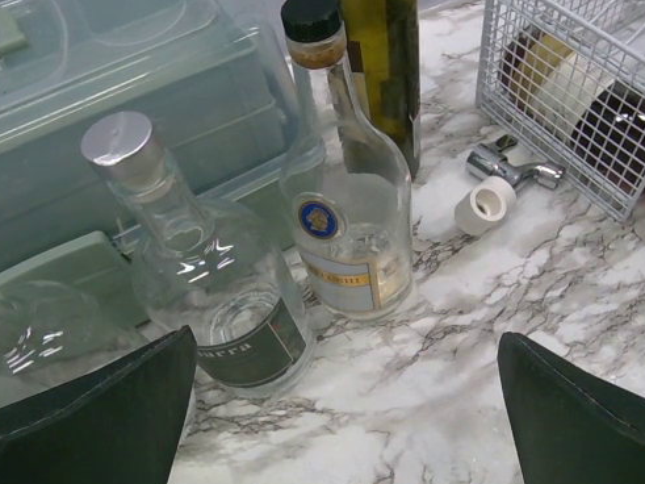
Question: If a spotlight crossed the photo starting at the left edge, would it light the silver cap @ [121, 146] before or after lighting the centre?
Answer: before

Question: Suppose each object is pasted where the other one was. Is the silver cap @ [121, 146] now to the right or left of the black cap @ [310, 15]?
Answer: right

